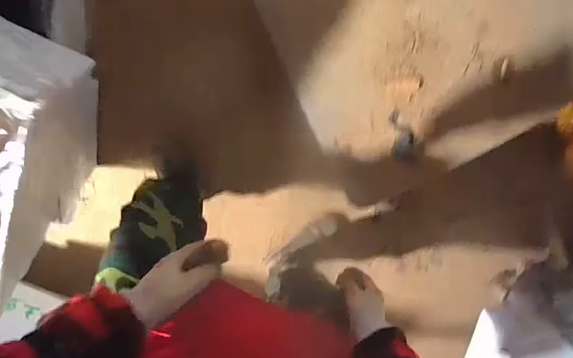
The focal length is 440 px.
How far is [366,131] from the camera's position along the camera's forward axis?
0.85 meters

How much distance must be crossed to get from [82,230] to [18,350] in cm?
94.4

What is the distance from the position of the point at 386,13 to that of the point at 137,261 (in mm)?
616

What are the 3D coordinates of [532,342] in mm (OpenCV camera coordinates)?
(625, 451, 946)

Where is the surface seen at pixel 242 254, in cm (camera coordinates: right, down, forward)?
(-11.9, 20.7, 116.5)

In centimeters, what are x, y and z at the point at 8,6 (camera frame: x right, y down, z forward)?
(-47.0, -26.6, 57.5)

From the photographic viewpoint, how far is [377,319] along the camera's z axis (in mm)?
619

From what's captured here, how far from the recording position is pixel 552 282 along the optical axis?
1.13m

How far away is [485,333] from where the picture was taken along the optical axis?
3.609ft

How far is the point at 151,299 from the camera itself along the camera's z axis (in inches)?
18.00

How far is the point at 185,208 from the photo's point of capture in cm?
86.3

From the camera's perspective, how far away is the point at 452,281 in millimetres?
1294

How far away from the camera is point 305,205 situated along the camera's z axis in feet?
3.86

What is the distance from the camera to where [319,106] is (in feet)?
2.72
